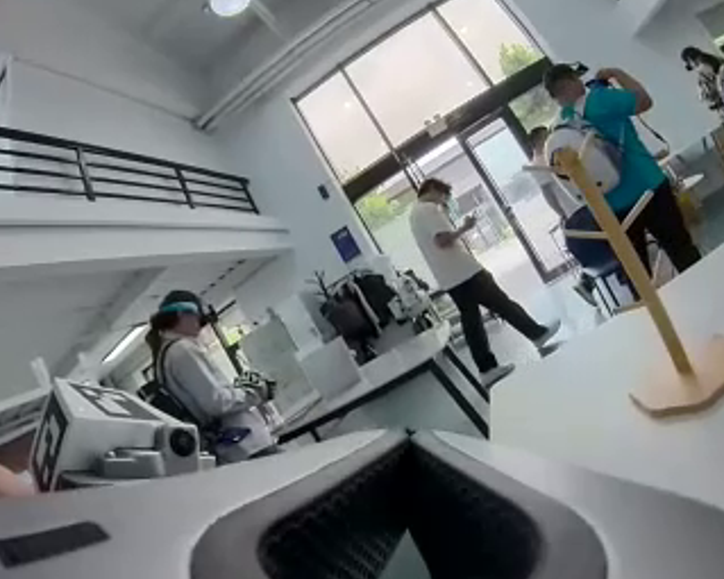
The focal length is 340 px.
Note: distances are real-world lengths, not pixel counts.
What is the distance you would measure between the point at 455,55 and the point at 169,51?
3952 millimetres

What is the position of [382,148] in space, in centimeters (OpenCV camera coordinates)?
(24.7, -192.5, 446.9)

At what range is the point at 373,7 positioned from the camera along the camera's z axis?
12.735 feet

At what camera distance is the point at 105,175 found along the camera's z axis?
2.875 meters

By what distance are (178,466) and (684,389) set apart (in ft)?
1.652

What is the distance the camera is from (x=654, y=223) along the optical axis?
142.5 cm

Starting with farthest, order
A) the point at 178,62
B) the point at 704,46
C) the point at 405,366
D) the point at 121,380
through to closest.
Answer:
the point at 121,380 → the point at 178,62 → the point at 704,46 → the point at 405,366

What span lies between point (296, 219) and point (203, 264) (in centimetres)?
138.7

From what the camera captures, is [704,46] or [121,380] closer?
[704,46]

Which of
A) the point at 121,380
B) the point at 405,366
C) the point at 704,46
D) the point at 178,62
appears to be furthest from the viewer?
the point at 121,380

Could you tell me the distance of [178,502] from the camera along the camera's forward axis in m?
0.066

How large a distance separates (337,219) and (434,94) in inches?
85.60

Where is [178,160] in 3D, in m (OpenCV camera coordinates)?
(-2.289, -1.541, 3.889)

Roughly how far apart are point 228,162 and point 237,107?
0.792 metres

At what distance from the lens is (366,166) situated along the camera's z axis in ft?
14.961

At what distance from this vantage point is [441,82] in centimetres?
410.4

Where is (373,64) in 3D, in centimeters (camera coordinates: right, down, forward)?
(8.0, -317.5, 431.4)

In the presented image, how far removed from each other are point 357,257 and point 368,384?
3.146 metres

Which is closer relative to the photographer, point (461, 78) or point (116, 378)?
point (461, 78)

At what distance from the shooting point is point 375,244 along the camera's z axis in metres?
4.637

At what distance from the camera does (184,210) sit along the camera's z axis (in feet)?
11.405

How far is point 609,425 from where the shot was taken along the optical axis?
0.359 meters

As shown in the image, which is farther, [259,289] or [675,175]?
[259,289]
